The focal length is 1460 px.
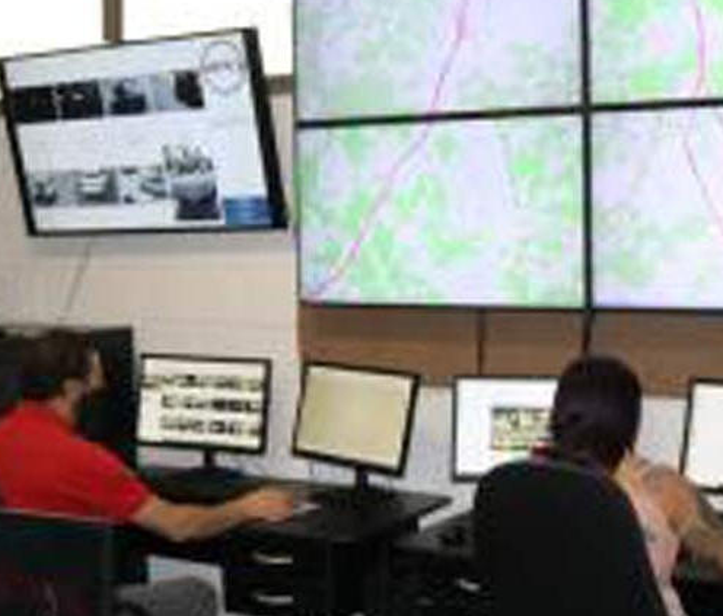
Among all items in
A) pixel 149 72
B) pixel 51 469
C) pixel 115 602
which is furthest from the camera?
pixel 149 72

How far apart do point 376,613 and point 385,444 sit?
487 mm

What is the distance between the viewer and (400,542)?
11.7ft

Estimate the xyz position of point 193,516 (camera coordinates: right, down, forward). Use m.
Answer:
(-0.43, 0.53, 3.73)

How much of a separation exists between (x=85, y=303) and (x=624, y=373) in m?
2.66

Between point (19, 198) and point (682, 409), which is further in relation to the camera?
point (19, 198)

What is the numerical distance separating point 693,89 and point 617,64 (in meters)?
0.21

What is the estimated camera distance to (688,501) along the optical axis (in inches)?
117

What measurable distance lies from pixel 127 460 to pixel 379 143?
143 cm

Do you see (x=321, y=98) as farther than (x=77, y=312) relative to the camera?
No

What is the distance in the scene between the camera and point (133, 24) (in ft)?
16.5

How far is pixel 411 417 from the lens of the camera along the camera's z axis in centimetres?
398

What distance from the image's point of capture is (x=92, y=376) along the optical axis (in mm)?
3856

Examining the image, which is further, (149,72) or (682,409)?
(149,72)

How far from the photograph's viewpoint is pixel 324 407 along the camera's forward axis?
166 inches

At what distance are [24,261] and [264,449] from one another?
1356 mm

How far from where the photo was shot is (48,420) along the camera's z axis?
3677mm

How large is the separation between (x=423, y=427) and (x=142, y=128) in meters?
1.31

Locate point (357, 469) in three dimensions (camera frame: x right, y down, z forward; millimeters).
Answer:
(-10, 454, 4107)

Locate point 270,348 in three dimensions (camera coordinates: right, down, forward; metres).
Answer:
(-0.28, 0.13, 4.57)

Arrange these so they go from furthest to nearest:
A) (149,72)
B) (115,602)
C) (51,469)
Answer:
(149,72) → (51,469) → (115,602)

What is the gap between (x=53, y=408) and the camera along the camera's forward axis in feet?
12.2

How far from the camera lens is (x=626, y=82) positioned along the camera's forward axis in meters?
3.68
